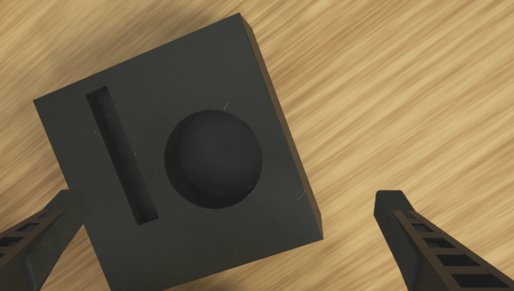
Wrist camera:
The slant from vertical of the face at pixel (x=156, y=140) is 90 deg.
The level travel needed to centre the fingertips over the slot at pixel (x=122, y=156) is 2 inches.
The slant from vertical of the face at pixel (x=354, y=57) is 90 deg.
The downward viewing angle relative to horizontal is 80 deg.
